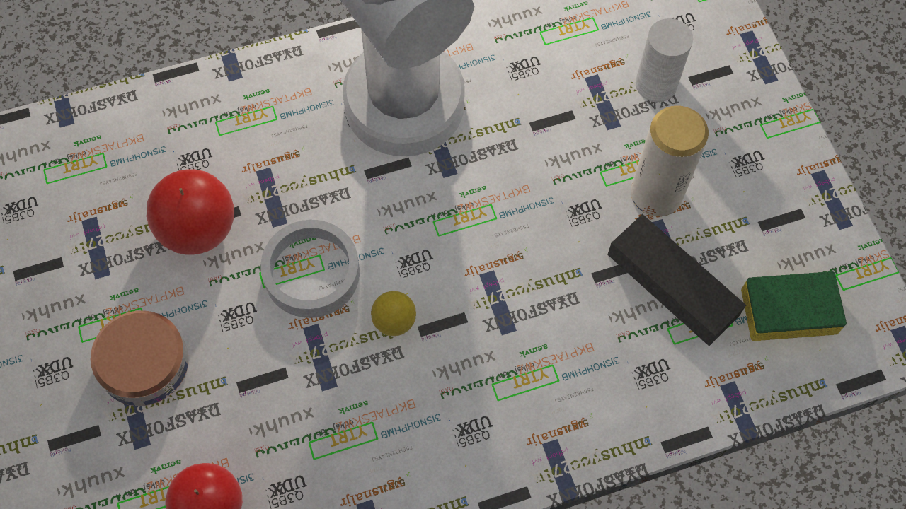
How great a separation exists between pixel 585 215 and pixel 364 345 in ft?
0.844

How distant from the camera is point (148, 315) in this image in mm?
1121

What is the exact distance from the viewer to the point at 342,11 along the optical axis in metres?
2.301

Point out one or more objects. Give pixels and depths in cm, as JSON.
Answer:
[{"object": "ball", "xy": [393, 313], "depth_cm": 111.7}, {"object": "cylinder", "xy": [663, 59], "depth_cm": 118.8}]

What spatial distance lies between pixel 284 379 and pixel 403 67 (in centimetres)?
31.2

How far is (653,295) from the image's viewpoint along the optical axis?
116.9cm

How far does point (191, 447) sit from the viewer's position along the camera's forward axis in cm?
110.6

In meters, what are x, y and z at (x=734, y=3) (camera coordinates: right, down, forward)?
(0.307, -0.274, 1.311)

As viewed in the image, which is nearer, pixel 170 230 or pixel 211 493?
pixel 211 493

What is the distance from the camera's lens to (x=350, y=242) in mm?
1165

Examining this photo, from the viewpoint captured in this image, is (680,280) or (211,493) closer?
(211,493)

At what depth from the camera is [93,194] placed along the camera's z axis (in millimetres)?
1211

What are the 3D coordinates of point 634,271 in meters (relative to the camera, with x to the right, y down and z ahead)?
(0.176, 0.016, 1.165)

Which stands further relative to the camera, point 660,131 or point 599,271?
point 599,271

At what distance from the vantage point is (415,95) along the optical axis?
46.10 inches

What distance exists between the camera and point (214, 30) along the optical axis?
2.282 metres

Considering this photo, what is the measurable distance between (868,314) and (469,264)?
389mm

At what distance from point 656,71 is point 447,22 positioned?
0.257 metres
